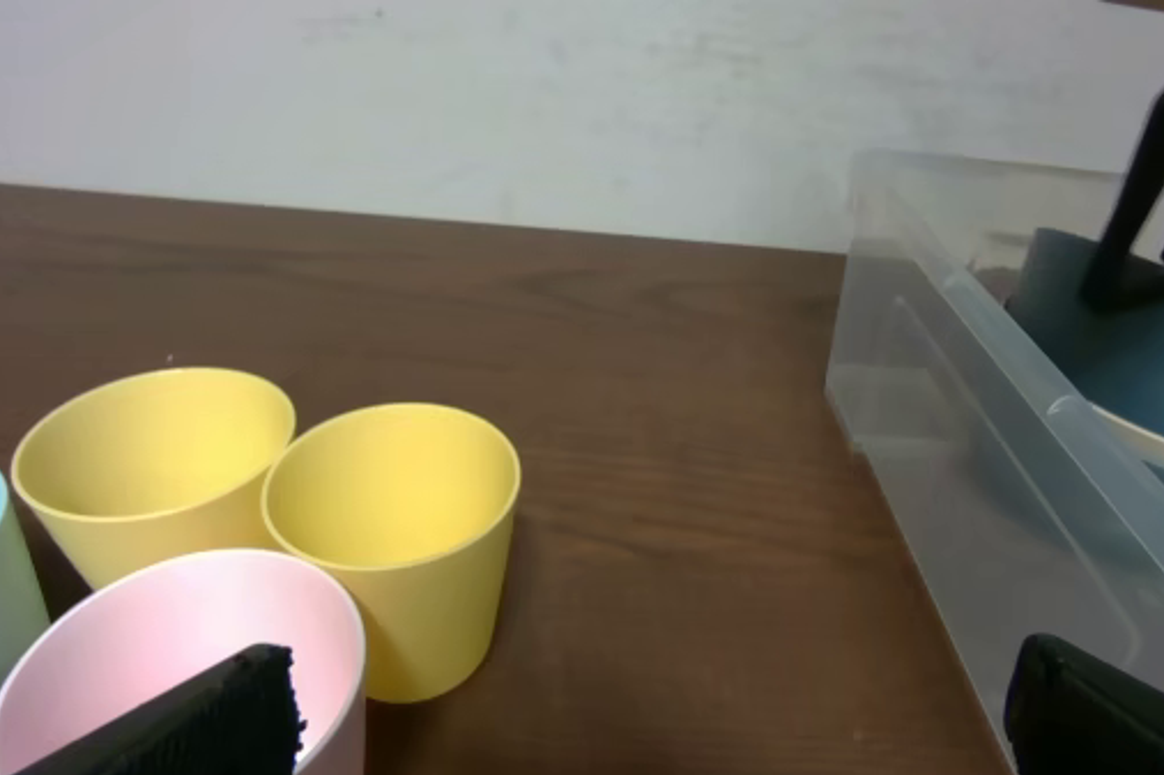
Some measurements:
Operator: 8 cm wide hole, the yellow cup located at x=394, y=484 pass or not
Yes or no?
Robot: Yes.
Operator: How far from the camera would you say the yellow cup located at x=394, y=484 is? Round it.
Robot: The yellow cup located at x=394, y=484 sits about 27 cm away.
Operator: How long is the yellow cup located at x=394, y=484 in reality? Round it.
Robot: 10 cm, roughly.
